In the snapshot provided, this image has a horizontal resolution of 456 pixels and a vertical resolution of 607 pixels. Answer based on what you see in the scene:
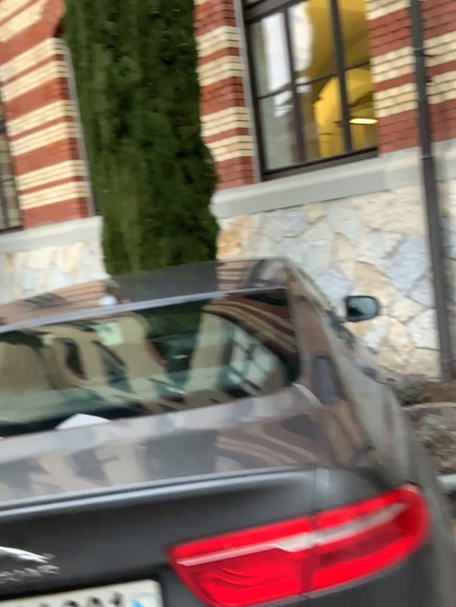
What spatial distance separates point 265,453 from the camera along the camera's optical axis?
58.0 inches

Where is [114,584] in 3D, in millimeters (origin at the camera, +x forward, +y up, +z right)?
(1365, -531, -215)

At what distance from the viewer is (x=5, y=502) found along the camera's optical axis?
1.32 meters

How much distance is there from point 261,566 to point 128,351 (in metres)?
0.90

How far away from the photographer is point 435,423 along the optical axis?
410 cm

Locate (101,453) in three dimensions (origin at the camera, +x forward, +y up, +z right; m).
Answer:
(1.45, -0.30, -0.25)

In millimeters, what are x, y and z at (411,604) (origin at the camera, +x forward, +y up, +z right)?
(1493, -635, 387)

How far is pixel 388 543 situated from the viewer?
4.57ft

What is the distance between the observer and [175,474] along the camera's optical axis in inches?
53.7

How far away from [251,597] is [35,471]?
0.47m

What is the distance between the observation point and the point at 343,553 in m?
1.35

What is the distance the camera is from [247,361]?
79.3 inches

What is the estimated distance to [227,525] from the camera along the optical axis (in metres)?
1.31

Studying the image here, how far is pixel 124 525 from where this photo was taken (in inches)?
51.9
